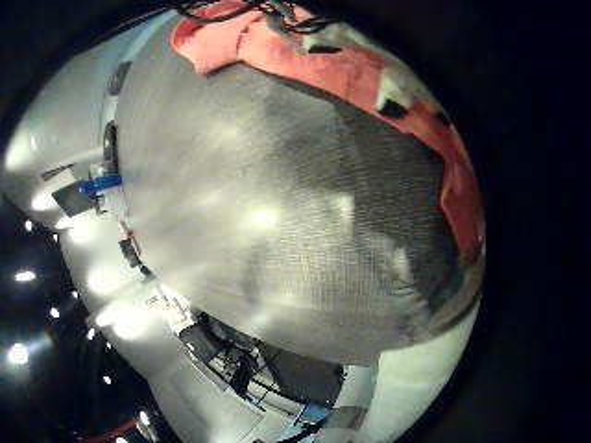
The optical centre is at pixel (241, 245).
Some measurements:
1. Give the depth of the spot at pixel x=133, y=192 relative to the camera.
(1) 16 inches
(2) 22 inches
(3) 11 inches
(1)
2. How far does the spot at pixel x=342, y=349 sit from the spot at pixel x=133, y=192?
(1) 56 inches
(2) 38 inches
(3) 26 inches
(3)
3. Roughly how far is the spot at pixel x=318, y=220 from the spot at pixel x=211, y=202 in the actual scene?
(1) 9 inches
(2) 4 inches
(2)
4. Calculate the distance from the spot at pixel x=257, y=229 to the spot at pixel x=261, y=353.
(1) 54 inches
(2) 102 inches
(2)
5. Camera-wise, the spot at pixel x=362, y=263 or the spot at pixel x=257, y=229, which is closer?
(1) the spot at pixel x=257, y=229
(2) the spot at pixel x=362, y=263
(2)
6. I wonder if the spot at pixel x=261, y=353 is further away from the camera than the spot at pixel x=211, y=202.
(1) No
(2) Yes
(2)
